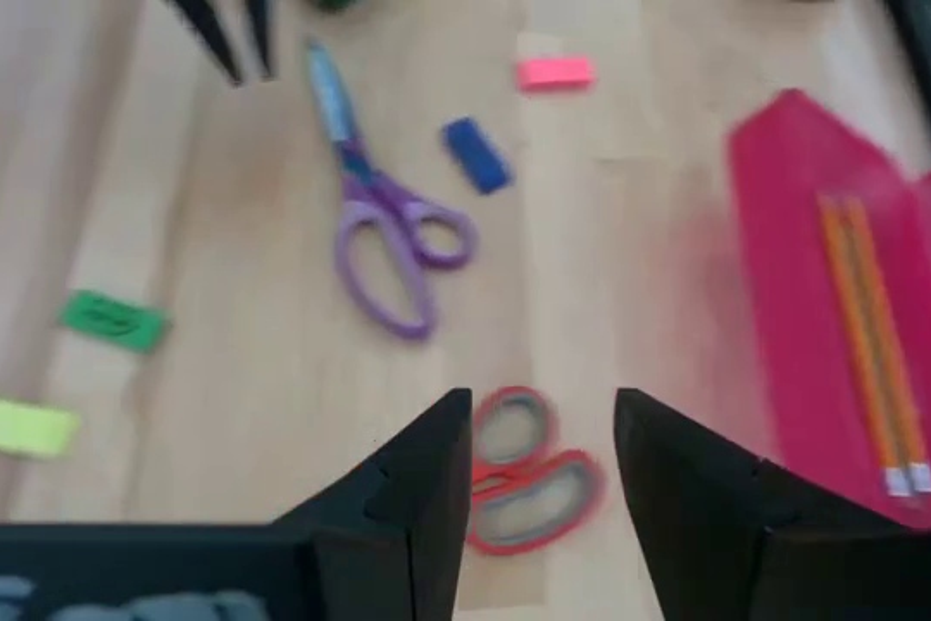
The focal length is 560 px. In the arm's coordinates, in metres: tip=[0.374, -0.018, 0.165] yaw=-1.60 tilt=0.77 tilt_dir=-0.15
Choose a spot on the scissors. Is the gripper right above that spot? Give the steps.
Scissors: at (533, 490)
Going straight down, the gripper lands at: (468, 492)
Gap right in the picture ≈ 0.032 m
Gap up in the picture ≈ 0.002 m
Picture right, in the arm's axes = (cos(yaw), sin(yaw)) = (cos(-1.60), sin(-1.60)) = (-0.029, -1.000)
Picture up, in the arm's axes = (-sin(yaw), cos(yaw)) = (1.000, -0.029)
Move = gap right × picture right + gap up × picture up = 0.032 × (-0.029, -1.000) + 0.002 × (1.000, -0.029) = (0.001, -0.032) m
Target = tip + move = (0.374, -0.018) + (0.001, -0.032) = (0.375, -0.050) m
Length of the move = √(0.001² + (-0.032)²) = 0.032 m
Lined up (within 0.02 m)? 0.032 ≥ 0.02, so no
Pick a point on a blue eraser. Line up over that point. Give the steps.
Blue eraser: at (469, 145)
Going straight down, the gripper lands at: (468, 492)
Gap right in the picture ≈ -0.005 m
Gap up in the picture ≈ 0.196 m
Picture right, in the arm's axes = (cos(yaw), sin(yaw)) = (cos(-1.60), sin(-1.60)) = (-0.029, -1.000)
Picture up, in the arm's axes = (-sin(yaw), cos(yaw)) = (1.000, -0.029)
Move = gap right × picture right + gap up × picture up = -0.005 × (-0.029, -1.000) + 0.196 × (1.000, -0.029) = (0.196, -0.001) m
Target = tip + move = (0.374, -0.018) + (0.196, -0.001) = (0.570, -0.019) m
Length of the move = √(0.196² + (-0.001)²) = 0.196 m
Lined up before the move (within 0.02 m)? 0.196 ≥ 0.02, so no
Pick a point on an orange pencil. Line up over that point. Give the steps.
Orange pencil: at (840, 249)
Going straight down, the gripper lands at: (468, 492)
Gap right in the picture ≈ 0.223 m
Gap up in the picture ≈ 0.144 m
Picture right, in the arm's axes = (cos(yaw), sin(yaw)) = (cos(-1.60), sin(-1.60)) = (-0.029, -1.000)
Picture up, in the arm's axes = (-sin(yaw), cos(yaw)) = (1.000, -0.029)
Move = gap right × picture right + gap up × picture up = 0.223 × (-0.029, -1.000) + 0.144 × (1.000, -0.029) = (0.138, -0.227) m
Target = tip + move = (0.374, -0.018) + (0.138, -0.227) = (0.512, -0.245) m
Length of the move = √(0.138² + (-0.227)²) = 0.266 m
Lined up before the move (within 0.02 m)? 0.266 ≥ 0.02, so no
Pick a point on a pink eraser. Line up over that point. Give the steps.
Pink eraser: at (545, 75)
Going straight down, the gripper lands at: (468, 492)
Gap right in the picture ≈ 0.044 m
Gap up in the picture ≈ 0.257 m
Picture right, in the arm's axes = (cos(yaw), sin(yaw)) = (cos(-1.60), sin(-1.60)) = (-0.029, -1.000)
Picture up, in the arm's axes = (-sin(yaw), cos(yaw)) = (1.000, -0.029)
Move = gap right × picture right + gap up × picture up = 0.044 × (-0.029, -1.000) + 0.257 × (1.000, -0.029) = (0.256, -0.051) m
Target = tip + move = (0.374, -0.018) + (0.256, -0.051) = (0.630, -0.069) m
Length of the move = √(0.256² + (-0.051)²) = 0.261 m
Lined up before the move (within 0.02 m)? 0.261 ≥ 0.02, so no
